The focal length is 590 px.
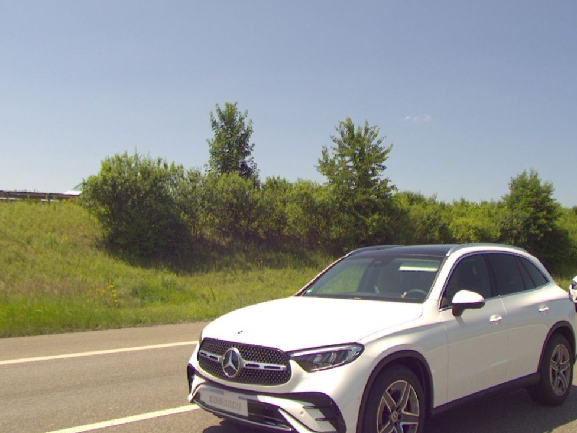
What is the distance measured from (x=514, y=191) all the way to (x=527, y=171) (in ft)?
7.18

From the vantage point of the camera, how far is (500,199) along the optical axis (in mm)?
54144

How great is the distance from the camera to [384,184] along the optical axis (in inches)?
1278

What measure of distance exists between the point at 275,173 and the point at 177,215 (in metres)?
7.44

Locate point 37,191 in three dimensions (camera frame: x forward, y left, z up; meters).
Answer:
(27.20, 11.97, 1.17)

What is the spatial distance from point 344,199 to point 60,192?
14951mm

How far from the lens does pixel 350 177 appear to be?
3451cm

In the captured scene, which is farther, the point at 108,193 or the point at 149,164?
the point at 149,164

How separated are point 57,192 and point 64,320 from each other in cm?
1655

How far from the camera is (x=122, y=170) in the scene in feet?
78.6

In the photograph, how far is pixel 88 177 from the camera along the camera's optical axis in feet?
77.1

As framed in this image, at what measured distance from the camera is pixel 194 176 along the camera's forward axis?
2679 centimetres

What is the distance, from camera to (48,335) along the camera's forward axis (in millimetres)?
11144

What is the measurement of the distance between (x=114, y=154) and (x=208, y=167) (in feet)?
23.9

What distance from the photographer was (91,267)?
2106 cm

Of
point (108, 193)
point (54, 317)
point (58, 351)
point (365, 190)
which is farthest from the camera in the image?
point (365, 190)

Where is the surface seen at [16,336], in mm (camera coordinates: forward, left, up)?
(11184, 5438, -2299)

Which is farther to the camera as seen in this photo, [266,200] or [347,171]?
[347,171]

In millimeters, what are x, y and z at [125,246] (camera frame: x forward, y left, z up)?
(23912, 6814, -1187)

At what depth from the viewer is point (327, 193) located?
104 feet

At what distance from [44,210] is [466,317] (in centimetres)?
2326

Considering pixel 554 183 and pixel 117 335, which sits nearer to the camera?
pixel 117 335

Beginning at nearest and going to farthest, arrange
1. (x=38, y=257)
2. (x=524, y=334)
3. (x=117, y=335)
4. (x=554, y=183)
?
(x=524, y=334) → (x=117, y=335) → (x=38, y=257) → (x=554, y=183)
